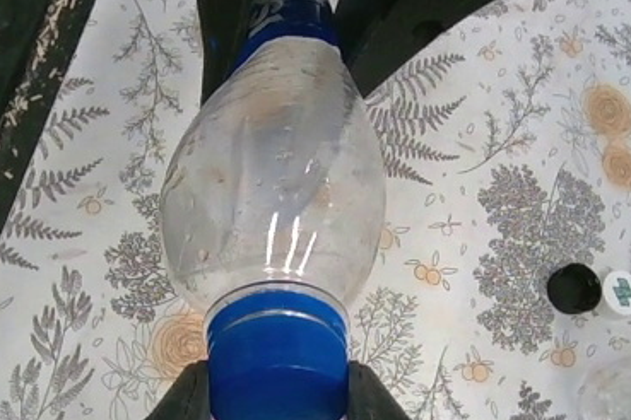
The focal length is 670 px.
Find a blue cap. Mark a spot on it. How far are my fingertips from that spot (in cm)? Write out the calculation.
Where the fingertips would meet: at (283, 380), depth ≈ 14.9 cm
Blue cap: at (279, 359), depth ≈ 12.9 cm
Forward = object depth - fingertip depth = 12.9 - 14.9 = -2.0 cm
Right of the fingertips ≈ -0.1 cm
Down from the fingertips ≈ -0.7 cm
Straight-line distance = sqrt(forward^2 + right^2 + down^2) = sqrt((-2.0)^2 + (-0.1)^2 + (-0.7)^2) = 2.1 cm
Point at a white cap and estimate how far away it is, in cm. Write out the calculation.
Pixel: (621, 291)
Opposite edges: (619, 270), (619, 316)
Size in the image = 316 - 270 = 46 px
Actual size ≈ 2.9 cm
Distance from the camera = focal length * actual size / size in the image = 670 * 2.9 / 46 = 42.2 cm
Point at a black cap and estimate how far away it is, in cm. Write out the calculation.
Pixel: (572, 285)
Opposite edges: (548, 288), (601, 288)
Size in the image = 601 - 548 = 53 px
Actual size ≈ 3.2 cm
Distance from the camera = focal length * actual size / size in the image = 670 * 3.2 / 53 = 40.5 cm
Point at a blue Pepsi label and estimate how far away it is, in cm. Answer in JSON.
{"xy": [291, 5], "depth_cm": 19.5}
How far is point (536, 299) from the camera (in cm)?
40.4
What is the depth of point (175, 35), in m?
0.388
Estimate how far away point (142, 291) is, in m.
0.348
